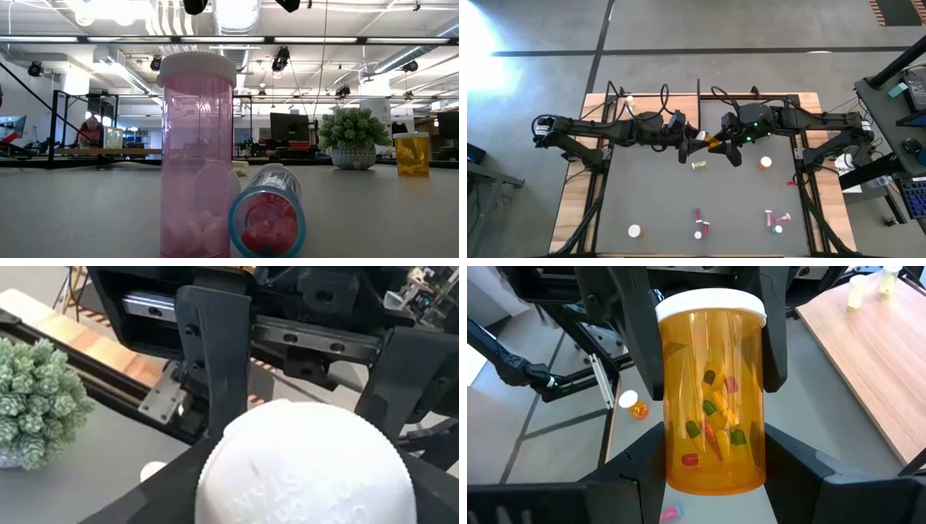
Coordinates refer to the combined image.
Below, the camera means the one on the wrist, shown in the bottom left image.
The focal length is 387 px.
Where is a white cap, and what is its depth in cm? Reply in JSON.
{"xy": [305, 498], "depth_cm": 7.2}
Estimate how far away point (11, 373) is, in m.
0.380
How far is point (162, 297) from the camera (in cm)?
16.1
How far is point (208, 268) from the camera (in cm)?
15.1
